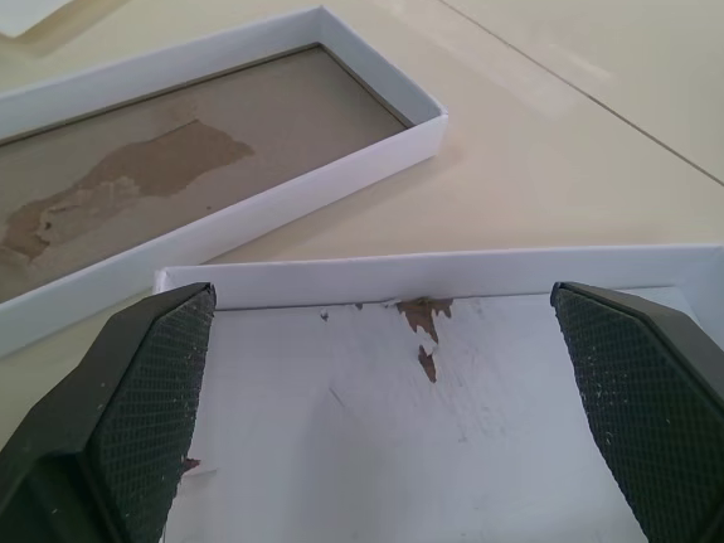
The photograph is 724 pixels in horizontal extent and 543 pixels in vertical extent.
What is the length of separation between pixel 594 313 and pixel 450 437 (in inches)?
2.72

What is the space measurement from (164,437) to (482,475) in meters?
0.10

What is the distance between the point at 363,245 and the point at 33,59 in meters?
0.18

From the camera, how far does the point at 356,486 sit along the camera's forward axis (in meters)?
0.13

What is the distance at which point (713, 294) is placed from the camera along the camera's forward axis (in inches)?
6.80

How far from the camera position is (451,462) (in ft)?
0.46

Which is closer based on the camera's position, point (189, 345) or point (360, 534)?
point (189, 345)

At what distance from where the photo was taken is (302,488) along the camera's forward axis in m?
0.13

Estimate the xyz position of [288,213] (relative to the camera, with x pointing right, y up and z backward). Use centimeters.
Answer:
(-2.6, 2.1, -17.8)

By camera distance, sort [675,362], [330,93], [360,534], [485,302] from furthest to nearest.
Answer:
[330,93] → [485,302] → [360,534] → [675,362]

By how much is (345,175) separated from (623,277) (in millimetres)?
105

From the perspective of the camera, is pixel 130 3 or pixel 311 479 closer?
pixel 311 479

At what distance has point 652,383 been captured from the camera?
0.07 metres

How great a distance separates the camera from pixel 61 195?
0.18m

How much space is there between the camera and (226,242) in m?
0.17

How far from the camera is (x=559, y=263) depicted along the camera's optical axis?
0.17 m

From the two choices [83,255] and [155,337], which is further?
[83,255]

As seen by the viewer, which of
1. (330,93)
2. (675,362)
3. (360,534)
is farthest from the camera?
(330,93)

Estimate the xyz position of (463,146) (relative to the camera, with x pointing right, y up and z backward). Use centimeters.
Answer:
(4.5, 5.5, -21.9)

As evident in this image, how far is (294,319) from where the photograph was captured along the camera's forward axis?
0.519 feet

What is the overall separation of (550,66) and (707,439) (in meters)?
0.24

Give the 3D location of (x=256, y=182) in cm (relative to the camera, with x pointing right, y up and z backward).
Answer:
(-4.1, 3.5, -19.3)

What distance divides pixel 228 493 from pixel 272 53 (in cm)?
20.0
